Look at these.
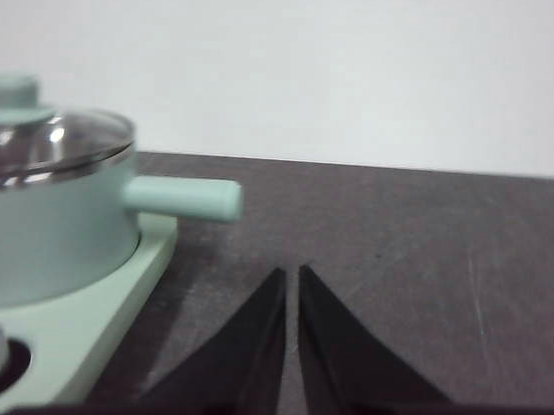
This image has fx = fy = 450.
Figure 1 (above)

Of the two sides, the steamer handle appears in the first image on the left.
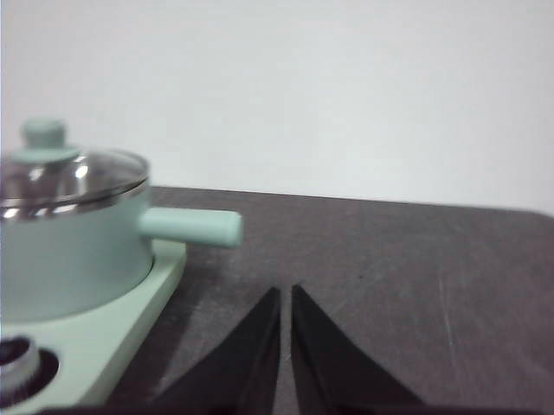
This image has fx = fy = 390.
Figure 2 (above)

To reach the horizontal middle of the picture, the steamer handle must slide right.
